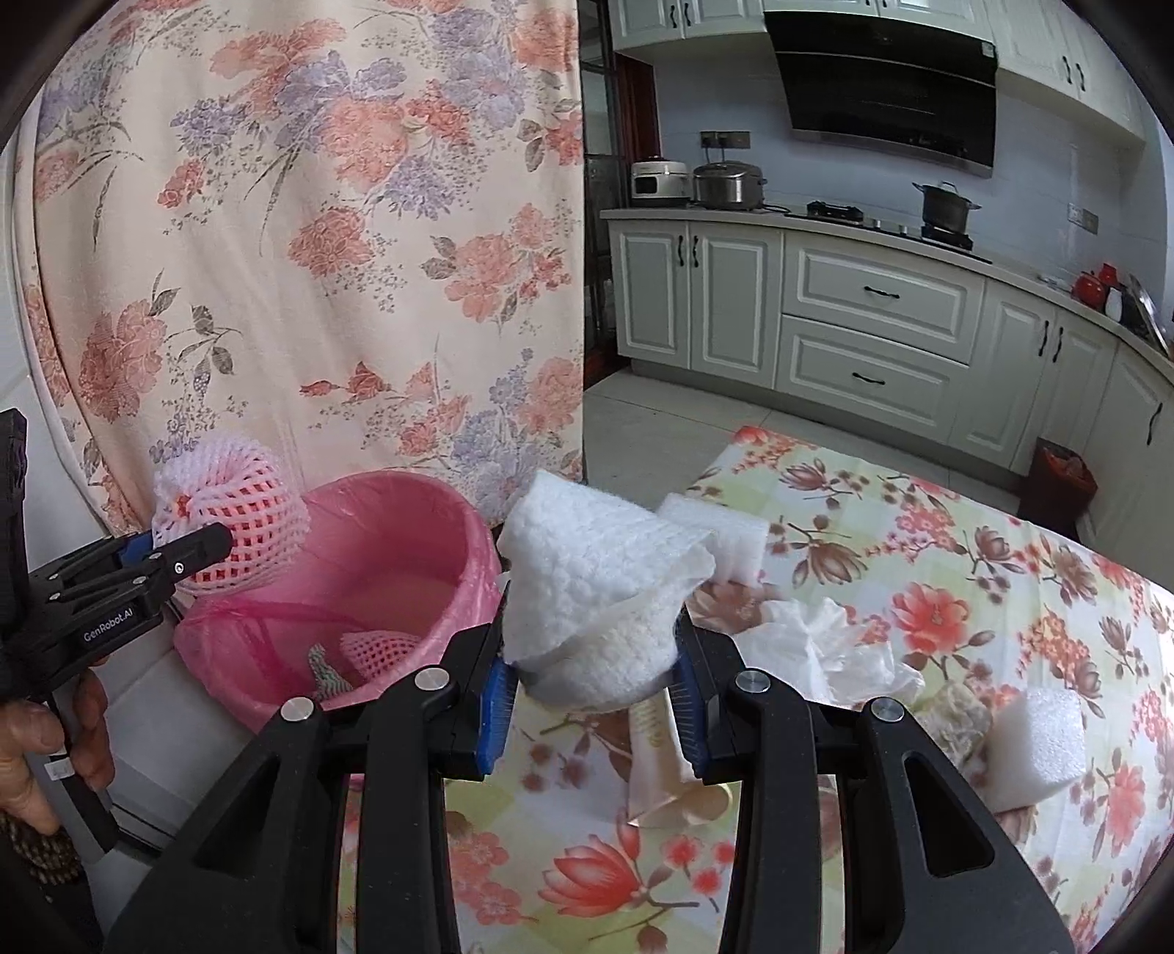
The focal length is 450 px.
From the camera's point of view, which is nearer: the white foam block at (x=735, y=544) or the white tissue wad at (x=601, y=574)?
The white tissue wad.
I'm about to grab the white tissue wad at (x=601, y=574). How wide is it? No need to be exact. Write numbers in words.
Thirty-eight millimetres.
